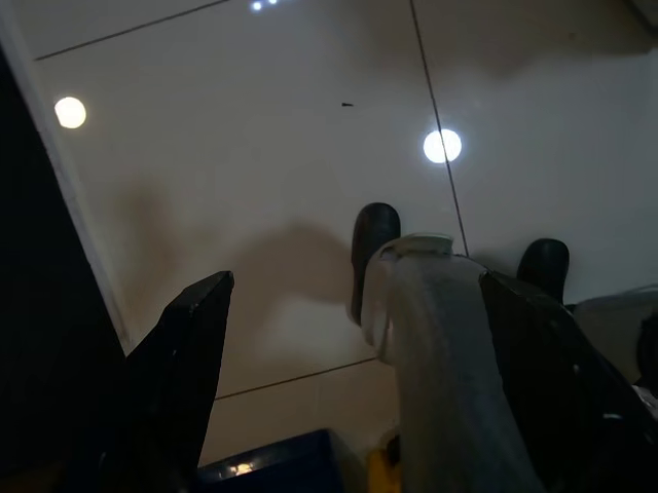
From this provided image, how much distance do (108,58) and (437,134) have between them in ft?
1.621

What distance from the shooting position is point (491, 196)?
0.639 meters

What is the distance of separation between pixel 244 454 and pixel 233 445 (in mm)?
25

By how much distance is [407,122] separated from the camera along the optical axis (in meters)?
0.621

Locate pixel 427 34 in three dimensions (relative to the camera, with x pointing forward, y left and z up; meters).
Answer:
(0.599, -0.138, 0.304)

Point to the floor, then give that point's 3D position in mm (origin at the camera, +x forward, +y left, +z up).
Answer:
[288, 154], at (626, 65, 135)

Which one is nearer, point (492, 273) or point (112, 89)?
point (492, 273)

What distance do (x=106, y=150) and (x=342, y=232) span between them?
37.8 centimetres

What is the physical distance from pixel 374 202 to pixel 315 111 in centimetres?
16.3

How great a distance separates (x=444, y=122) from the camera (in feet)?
2.038

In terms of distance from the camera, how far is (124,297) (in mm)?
665

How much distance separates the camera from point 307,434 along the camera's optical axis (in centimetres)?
70.6

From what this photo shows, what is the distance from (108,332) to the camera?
0.674 m

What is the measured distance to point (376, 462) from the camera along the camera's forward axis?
0.693 m

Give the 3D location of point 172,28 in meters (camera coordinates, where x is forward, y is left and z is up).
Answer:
(0.593, 0.229, 0.311)

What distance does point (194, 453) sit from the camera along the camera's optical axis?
0.261 ft
